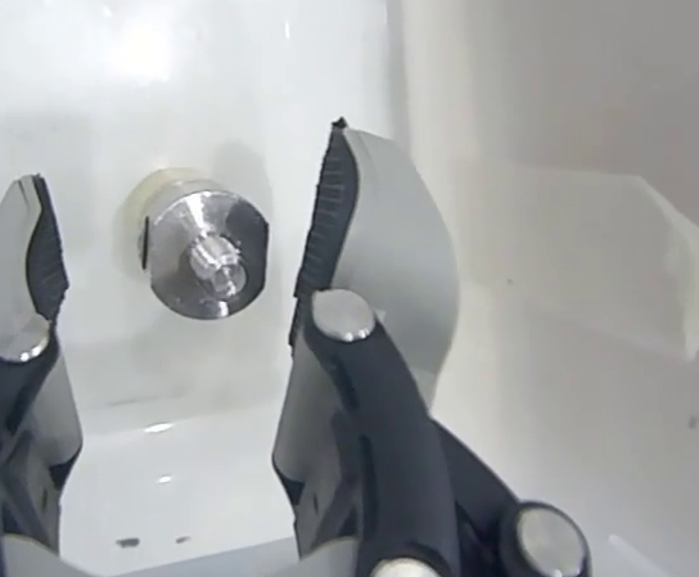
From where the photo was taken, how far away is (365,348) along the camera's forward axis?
0.090 metres

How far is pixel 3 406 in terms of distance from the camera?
0.243 ft

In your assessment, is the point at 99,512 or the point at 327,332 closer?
the point at 327,332

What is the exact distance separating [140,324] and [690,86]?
12.8 centimetres

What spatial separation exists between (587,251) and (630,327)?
0.015 meters

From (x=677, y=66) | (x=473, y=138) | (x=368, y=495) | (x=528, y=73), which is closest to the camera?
(x=368, y=495)

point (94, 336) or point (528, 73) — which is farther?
point (94, 336)

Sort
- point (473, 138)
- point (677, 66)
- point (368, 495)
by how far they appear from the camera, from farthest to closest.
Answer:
point (473, 138)
point (677, 66)
point (368, 495)

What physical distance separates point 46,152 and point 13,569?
0.343ft

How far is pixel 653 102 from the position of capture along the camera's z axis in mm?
105

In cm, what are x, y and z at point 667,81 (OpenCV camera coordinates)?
(4.9, -3.2, 10.2)

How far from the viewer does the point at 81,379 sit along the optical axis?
0.156 metres

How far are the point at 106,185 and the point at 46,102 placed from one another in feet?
0.082

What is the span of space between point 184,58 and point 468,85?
6.9cm

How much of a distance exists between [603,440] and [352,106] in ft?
0.310

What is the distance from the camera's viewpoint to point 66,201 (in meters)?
0.141

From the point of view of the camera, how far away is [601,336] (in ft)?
0.419

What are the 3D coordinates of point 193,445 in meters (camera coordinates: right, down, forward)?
(-0.044, 0.043, 0.173)

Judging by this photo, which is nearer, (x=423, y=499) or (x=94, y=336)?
(x=423, y=499)

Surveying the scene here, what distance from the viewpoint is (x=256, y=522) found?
18.8cm

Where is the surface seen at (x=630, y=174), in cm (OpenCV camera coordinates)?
(4.7, -2.0, 11.3)

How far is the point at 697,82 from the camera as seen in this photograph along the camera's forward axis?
9.7 cm

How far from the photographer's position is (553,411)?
146 millimetres
